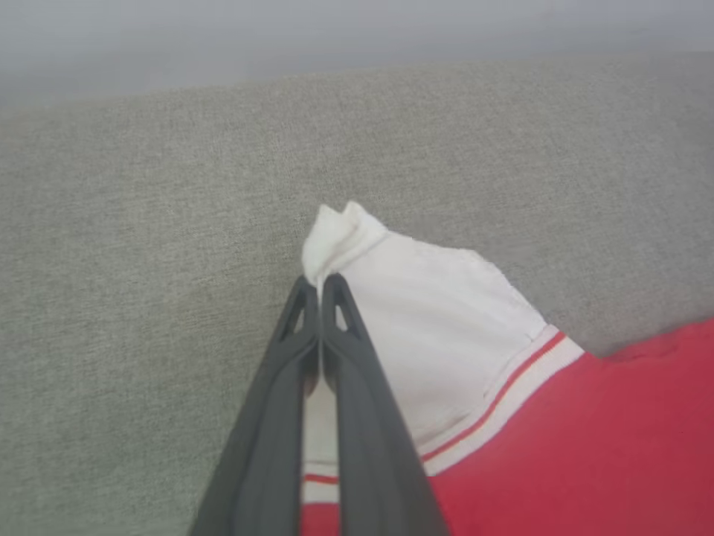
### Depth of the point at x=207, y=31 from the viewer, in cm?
About 34.6 centimetres.

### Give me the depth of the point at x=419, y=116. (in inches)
Somewhere near 9.9 inches.

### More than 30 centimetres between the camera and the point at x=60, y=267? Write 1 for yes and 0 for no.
0

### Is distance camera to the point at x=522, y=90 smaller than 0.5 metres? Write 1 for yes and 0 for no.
1

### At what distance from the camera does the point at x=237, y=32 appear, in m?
Somewhere near 0.354 metres.

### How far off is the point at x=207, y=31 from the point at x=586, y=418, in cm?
It comes to 44.0 centimetres.

